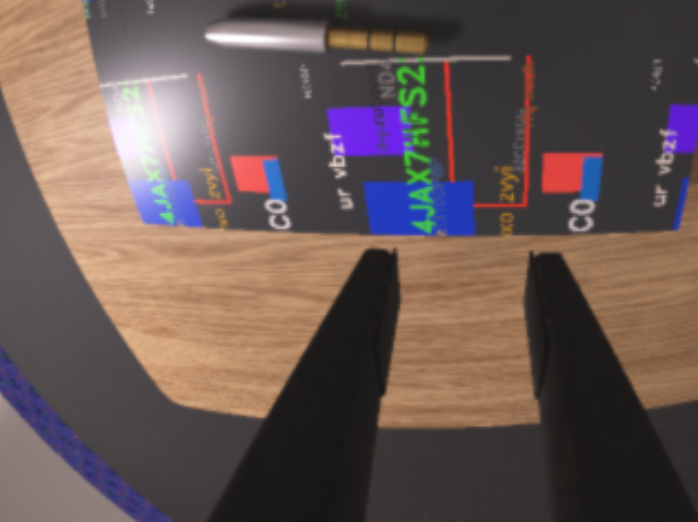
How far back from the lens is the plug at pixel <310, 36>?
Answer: 0.127 meters
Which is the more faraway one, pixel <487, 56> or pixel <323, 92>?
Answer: Pixel <323, 92>
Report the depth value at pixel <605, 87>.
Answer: 0.121 meters
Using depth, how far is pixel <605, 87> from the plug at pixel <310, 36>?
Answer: 0.091 meters
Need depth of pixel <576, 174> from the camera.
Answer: 0.141 meters
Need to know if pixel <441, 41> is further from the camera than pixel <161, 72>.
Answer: No
